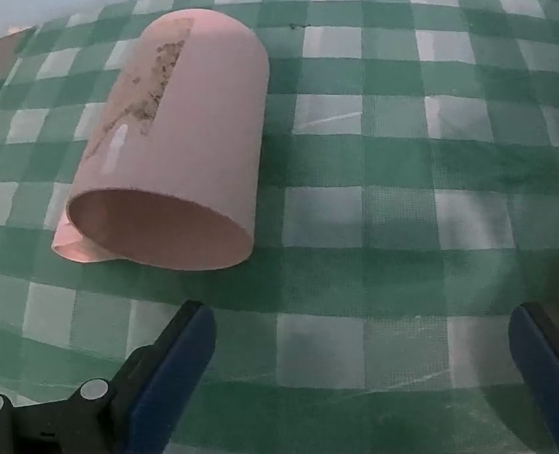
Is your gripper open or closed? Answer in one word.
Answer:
Open
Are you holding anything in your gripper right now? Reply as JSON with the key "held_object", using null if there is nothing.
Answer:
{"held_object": null}
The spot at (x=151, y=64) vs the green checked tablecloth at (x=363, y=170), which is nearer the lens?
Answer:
The spot at (x=151, y=64) sits closer.
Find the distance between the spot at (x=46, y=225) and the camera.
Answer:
0.205 meters from the camera.
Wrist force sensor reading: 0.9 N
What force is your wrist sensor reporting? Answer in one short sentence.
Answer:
My wrist force sensor reads 0.9 N.
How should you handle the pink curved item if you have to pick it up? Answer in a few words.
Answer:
Grip lightly to avoid crushing it.
